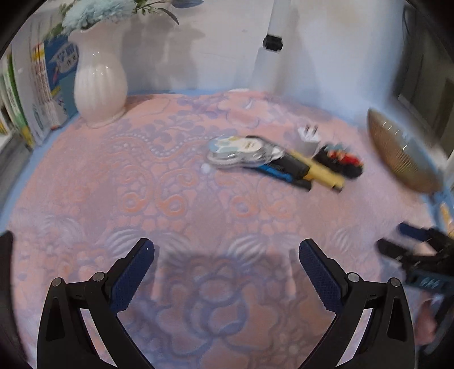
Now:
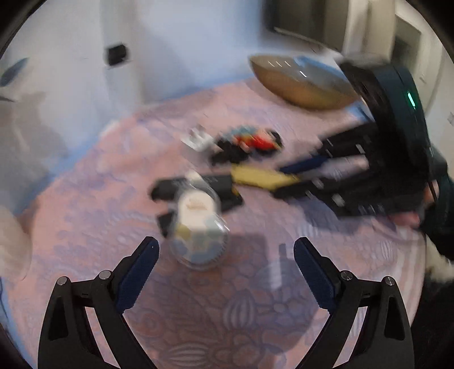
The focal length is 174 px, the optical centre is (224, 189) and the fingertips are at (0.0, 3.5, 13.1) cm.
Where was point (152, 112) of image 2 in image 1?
[278, 100]
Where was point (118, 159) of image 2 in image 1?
[237, 109]
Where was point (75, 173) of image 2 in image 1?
[197, 99]
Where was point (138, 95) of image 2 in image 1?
[274, 82]
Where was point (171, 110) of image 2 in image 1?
[293, 108]
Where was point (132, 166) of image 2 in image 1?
[245, 118]
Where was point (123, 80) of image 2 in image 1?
[268, 65]
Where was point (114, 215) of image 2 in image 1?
[212, 135]
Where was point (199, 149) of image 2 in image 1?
[305, 141]
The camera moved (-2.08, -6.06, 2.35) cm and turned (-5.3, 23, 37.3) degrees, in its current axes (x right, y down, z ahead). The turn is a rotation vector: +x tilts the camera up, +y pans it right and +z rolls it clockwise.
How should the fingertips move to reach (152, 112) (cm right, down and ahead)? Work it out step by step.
Match in image 1: (278, 100)
Lens distortion: too large to triangulate
Estimated depth ≈ 23.1 cm
Right of the camera ≈ -11.0 cm
Down from the camera ≈ -11.6 cm
Offset = (right, down, depth) - fingertips = (-11.0, -11.6, 23.1) - (0.0, 3.5, 13.1) = (-11.0, -15.1, 10.0) cm
Would the fingertips close on that exact spot? no
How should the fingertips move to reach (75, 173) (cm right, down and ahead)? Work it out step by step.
Match in image 1: (197, 99)
Lens distortion: too large to triangulate
Estimated depth ≈ 16.9 cm
Right of the camera ≈ -20.0 cm
Down from the camera ≈ -2.1 cm
Offset = (right, down, depth) - fingertips = (-20.0, -2.1, 16.9) - (0.0, 3.5, 13.1) = (-20.0, -5.6, 3.8) cm
Would the fingertips close on that exact spot? no
